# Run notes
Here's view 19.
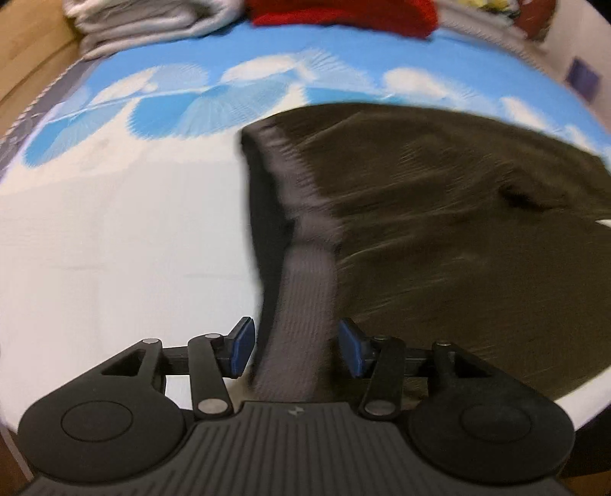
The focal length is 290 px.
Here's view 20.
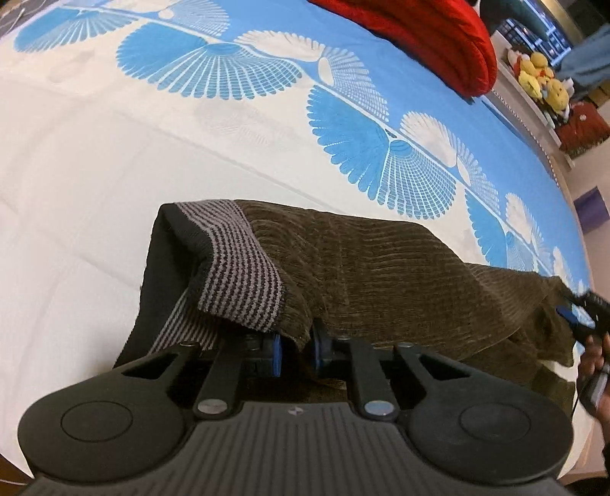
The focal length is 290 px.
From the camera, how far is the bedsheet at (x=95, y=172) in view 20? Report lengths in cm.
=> Around 19.9 cm.
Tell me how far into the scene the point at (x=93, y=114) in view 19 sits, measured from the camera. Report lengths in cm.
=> Maybe 39.4 cm.
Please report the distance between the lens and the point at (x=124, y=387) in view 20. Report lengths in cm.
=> 6.1 cm.
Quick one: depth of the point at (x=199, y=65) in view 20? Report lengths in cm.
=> It's roughly 28.6 cm from the lens.
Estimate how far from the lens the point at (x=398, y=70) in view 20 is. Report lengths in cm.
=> I'd estimate 50.6 cm.
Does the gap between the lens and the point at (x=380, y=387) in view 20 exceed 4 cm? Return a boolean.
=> True
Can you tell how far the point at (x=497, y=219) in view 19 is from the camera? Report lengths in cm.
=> The camera is 25.5 cm from the point at (x=497, y=219) in view 19.
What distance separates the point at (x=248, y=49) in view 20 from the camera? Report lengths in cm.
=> Depth: 33.3 cm.
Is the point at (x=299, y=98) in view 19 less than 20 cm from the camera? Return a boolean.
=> False
